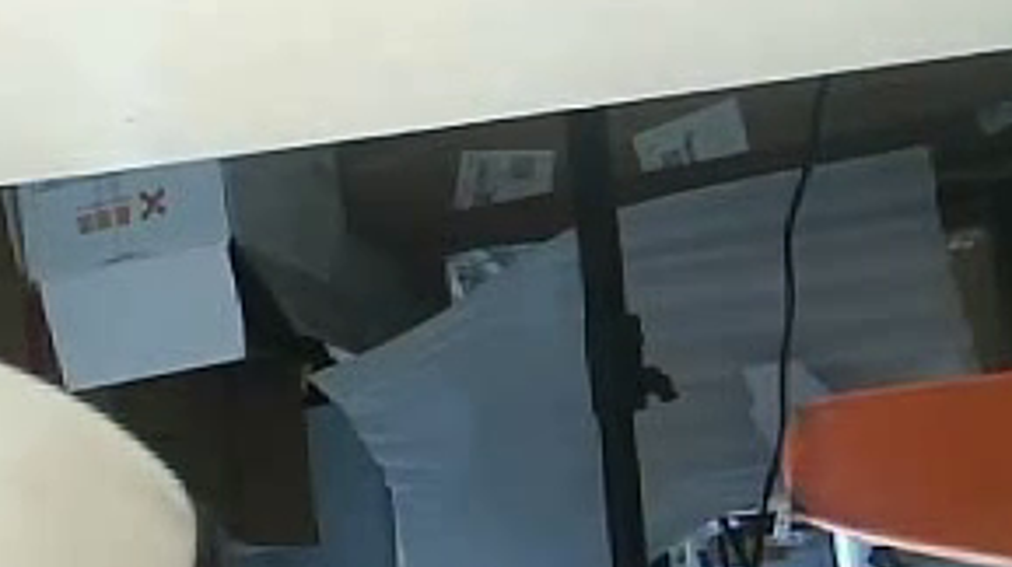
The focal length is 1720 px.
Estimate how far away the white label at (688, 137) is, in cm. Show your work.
Physical span ≈ 10.4 cm
Opposite edges: (635, 151), (744, 124)
Span in the image = √((744 − 635)² + (151 − 124)²) = 112 px
Distance = focal length × physical span ÷ span in the image = 1720 × 10.4 ÷ 112 = 159.7 cm
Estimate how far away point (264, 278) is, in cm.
167.7
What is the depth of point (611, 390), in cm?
149.7
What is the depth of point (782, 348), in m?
1.601
